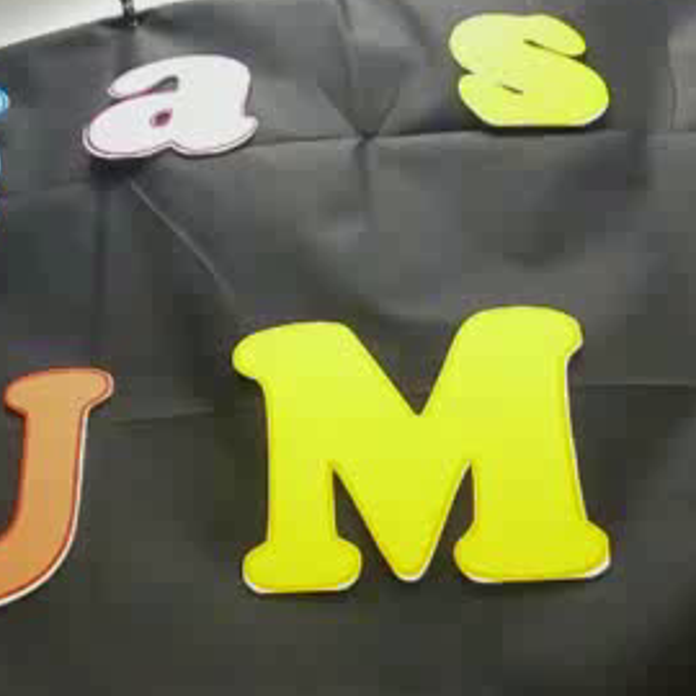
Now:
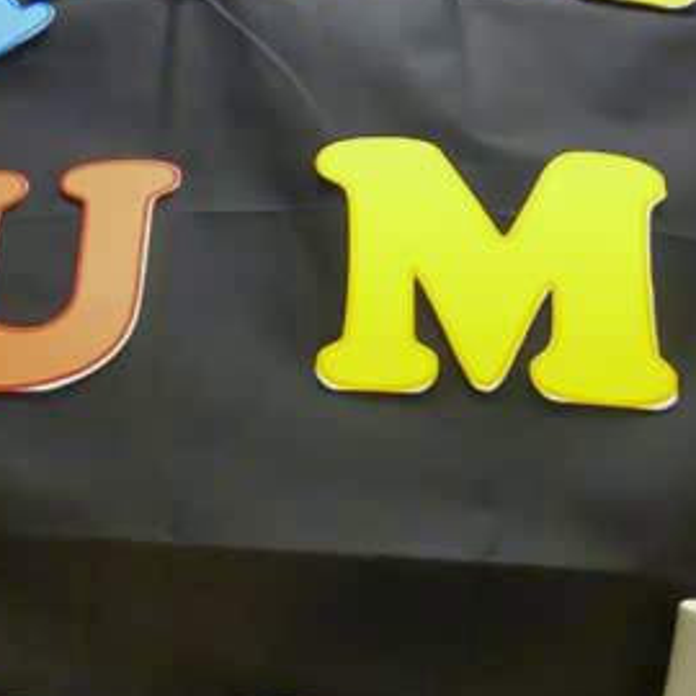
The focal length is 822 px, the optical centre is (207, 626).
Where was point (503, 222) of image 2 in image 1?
[417, 400]
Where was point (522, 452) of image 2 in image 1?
[453, 637]
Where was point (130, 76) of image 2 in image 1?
[65, 276]
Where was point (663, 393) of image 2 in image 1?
[594, 558]
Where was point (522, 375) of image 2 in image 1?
[446, 559]
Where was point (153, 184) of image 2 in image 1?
[87, 393]
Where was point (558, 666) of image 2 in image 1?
out of view
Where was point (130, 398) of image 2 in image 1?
[74, 611]
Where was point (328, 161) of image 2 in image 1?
[245, 356]
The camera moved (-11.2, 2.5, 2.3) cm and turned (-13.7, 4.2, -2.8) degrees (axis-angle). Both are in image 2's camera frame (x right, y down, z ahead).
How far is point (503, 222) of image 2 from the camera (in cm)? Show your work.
In image 1: (417, 400)
Lens distortion: too large to triangulate
Depth: about 64.8 cm
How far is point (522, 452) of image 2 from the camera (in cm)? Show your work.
In image 1: (453, 637)
Lens distortion: too large to triangulate
Depth: about 67.8 cm
